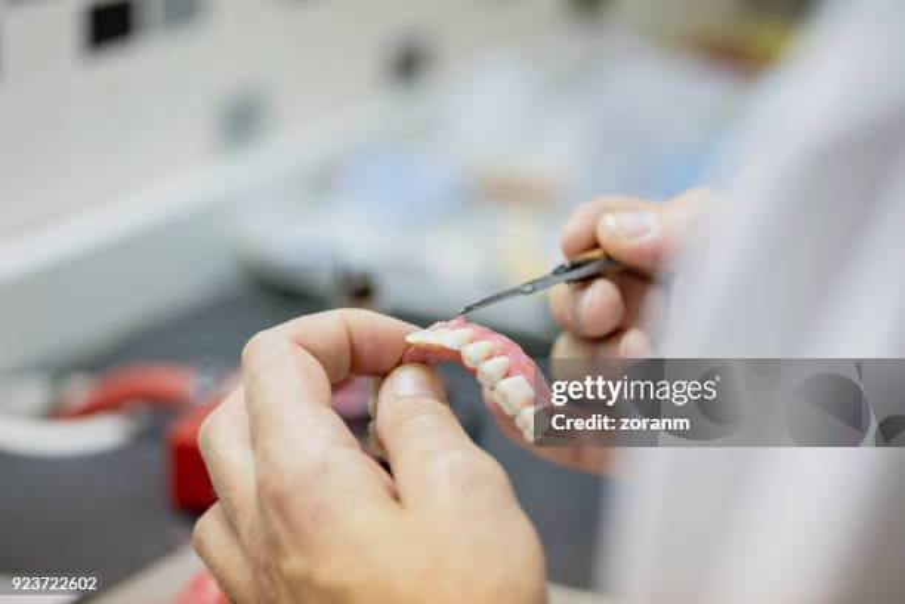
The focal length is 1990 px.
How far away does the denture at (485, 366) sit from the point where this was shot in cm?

around 66.3 centimeters

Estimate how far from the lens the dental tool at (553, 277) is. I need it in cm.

around 71.9 centimeters

